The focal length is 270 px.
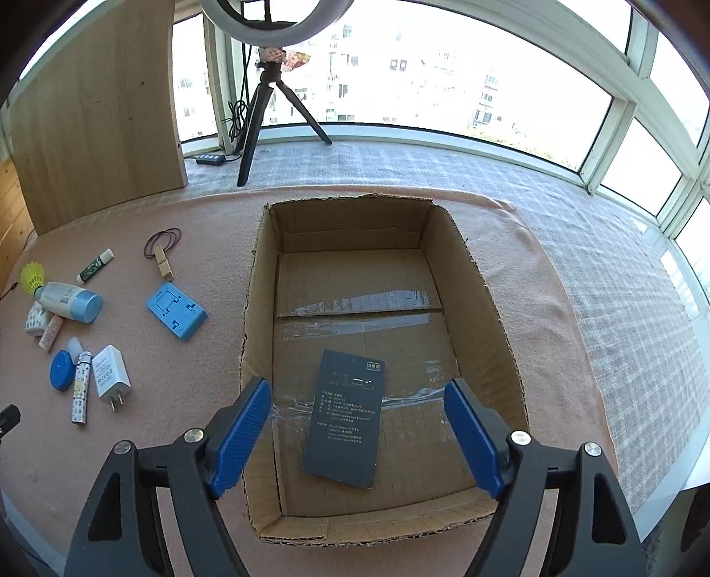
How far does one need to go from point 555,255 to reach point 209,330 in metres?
0.455

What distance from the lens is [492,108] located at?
415 millimetres

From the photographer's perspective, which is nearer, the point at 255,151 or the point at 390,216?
the point at 390,216

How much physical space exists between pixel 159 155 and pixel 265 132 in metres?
0.212

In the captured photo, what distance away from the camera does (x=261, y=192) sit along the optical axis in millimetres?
340

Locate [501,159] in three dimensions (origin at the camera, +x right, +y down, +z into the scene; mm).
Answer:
(322, -329, 481)

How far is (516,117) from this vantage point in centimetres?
42.2

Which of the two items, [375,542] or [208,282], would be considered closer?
[375,542]

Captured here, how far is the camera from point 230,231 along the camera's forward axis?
0.297 metres

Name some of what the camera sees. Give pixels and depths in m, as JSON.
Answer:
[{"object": "dark flat card box", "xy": [349, 417], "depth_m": 0.190}, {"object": "open cardboard box", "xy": [471, 275], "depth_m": 0.203}, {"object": "tripod", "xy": [259, 111], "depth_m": 0.301}]

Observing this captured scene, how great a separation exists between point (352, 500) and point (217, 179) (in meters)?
0.461

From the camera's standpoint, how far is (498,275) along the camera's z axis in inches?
11.20

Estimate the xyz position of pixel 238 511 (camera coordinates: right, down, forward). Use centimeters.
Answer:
(-8.7, 15.2, 14.7)

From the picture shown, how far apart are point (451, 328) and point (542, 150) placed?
61.8 cm

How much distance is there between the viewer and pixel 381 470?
172 mm

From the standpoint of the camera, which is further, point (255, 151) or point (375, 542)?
point (255, 151)

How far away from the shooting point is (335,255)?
10.86 inches

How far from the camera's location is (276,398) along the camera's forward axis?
19.6cm
